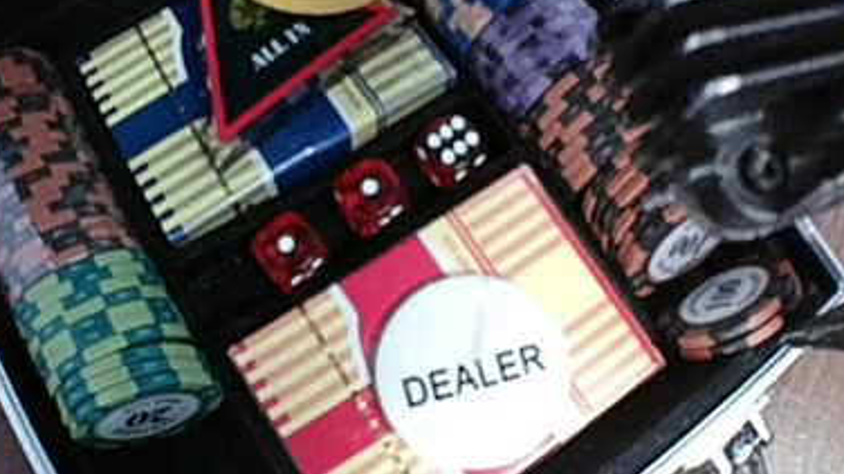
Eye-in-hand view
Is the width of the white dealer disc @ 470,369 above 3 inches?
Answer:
Nope
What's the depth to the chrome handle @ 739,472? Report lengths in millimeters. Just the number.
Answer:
172
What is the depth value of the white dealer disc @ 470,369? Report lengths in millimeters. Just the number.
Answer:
175
